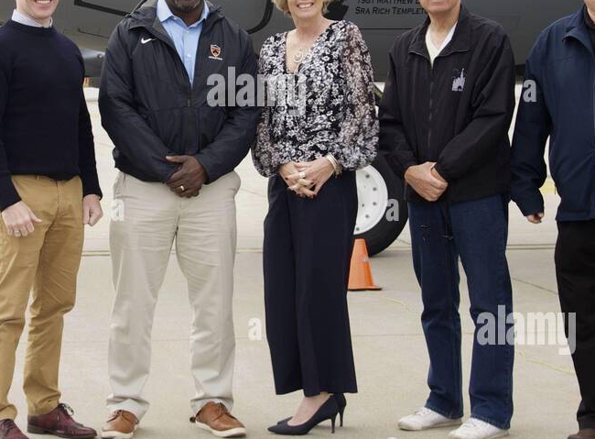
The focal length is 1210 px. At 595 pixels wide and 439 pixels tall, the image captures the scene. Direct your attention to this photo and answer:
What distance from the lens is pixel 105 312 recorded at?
7.53 meters

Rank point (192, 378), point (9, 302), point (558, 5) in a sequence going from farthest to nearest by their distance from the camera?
point (558, 5)
point (192, 378)
point (9, 302)

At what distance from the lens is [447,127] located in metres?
4.97

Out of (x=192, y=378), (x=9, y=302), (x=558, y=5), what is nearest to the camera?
(x=9, y=302)

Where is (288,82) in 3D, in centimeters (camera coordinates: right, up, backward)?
(-4, 56, -495)

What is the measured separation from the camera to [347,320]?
5.04 metres

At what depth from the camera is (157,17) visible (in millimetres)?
4926

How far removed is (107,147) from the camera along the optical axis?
21.8m

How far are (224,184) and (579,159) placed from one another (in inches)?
56.0

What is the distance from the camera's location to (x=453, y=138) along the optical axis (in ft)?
16.1

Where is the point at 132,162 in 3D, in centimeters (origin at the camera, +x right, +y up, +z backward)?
(-66, 23, -484)

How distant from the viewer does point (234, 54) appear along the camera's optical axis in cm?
492

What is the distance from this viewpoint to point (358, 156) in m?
4.93

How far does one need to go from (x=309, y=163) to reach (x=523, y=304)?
334 centimetres

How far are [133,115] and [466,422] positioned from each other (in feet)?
6.05

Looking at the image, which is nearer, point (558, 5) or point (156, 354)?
point (156, 354)

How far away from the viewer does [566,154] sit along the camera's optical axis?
15.8ft

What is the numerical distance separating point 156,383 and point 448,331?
5.05ft

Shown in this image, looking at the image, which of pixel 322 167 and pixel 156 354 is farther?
pixel 156 354

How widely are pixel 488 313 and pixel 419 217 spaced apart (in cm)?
49

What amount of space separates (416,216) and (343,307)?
500 millimetres

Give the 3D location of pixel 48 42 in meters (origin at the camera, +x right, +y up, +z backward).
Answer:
(-1.00, 0.71, -4.79)
